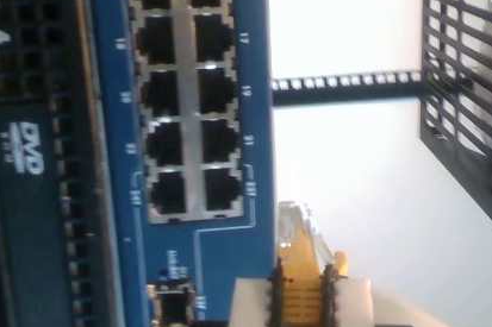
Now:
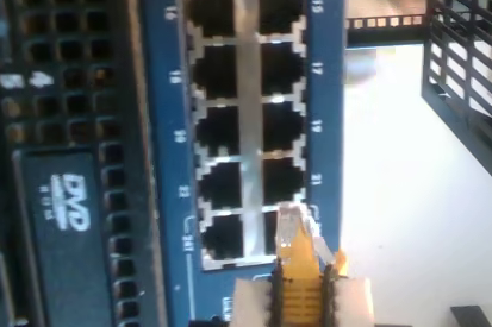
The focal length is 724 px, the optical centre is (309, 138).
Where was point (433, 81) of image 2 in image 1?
[430, 124]
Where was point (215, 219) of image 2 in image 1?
[160, 175]
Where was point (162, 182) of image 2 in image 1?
[111, 138]
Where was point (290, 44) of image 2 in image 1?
[219, 16]
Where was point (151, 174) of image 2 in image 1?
[99, 128]
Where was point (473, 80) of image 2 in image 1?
[462, 117]
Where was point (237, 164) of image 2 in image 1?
[178, 124]
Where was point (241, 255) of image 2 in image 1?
[184, 210]
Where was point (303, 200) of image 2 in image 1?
[238, 160]
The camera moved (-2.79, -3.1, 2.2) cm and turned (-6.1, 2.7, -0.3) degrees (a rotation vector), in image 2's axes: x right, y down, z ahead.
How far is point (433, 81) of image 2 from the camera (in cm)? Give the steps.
Same point in image 1: (430, 124)
Lens distortion: small
Corrected for the turn = (430, 124) rotated by (6.1, -2.7, 0.3) degrees = (396, 47)
Disparity in x = 396 - 433 = -37 px
Pixels from centre = 396 - 309 = 87 px
Depth = (focal length * move right - pixels from centre * move ahead) / disparity = (724 * (-2.79) - 87 * 2.2) / (-37) = (-2019.96 - 191.4) / (-37) = -2211.36 / (-37) = 59.8 cm
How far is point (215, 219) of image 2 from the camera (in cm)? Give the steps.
Same point in image 1: (160, 175)
Lens distortion: small
Corrected for the turn = (160, 175) rotated by (6.1, -2.7, 0.3) degrees = (124, 97)
Disparity in y = 97 - 219 = -122 px
Pixels from centre = 97 - 138 = -41 px
Depth = (focal length * move down - pixels from centre * move ahead) / disparity = (724 * (-3.1) - (-41) * 2.2) / (-122) = (-2244.4 - (-90.2)) / (-122) = -2154.2 / (-122) = 17.7 cm
